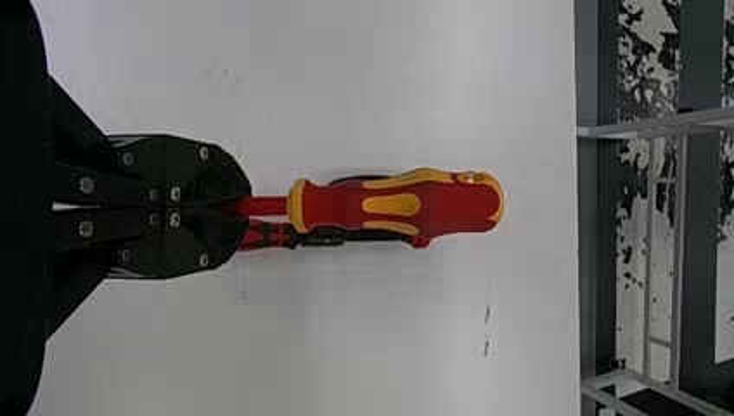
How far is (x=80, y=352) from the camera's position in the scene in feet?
0.89

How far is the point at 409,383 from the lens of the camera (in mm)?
373

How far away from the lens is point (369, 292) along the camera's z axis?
1.157 feet

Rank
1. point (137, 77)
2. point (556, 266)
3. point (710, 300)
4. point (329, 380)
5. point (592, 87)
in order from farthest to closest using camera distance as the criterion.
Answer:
point (710, 300) > point (592, 87) > point (556, 266) > point (329, 380) > point (137, 77)

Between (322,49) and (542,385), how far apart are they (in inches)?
17.30

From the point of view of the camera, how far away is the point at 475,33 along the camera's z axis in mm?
381

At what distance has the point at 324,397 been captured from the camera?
1.120 ft

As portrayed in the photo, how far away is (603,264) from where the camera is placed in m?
1.55

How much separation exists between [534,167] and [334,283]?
25.5cm

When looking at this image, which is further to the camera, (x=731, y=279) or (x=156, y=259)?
(x=731, y=279)

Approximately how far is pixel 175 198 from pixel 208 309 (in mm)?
192

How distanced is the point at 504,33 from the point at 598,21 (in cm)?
142.2

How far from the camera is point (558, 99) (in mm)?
424

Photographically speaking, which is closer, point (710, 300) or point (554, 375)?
point (554, 375)

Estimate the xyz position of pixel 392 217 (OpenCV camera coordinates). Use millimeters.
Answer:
(11, 5, 172)

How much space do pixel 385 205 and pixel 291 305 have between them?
0.630 ft

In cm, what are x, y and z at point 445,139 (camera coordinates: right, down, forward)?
(7.8, -6.7, 37.5)

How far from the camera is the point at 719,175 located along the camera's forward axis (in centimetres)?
179.9

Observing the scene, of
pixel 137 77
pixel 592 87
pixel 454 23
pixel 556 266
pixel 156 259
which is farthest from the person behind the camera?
pixel 592 87

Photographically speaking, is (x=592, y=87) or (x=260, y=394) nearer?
(x=260, y=394)

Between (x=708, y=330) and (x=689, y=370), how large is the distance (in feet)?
0.73

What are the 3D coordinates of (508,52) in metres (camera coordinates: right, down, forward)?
(0.150, -0.163, 0.397)

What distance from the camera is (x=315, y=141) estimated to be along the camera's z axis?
1.073 ft
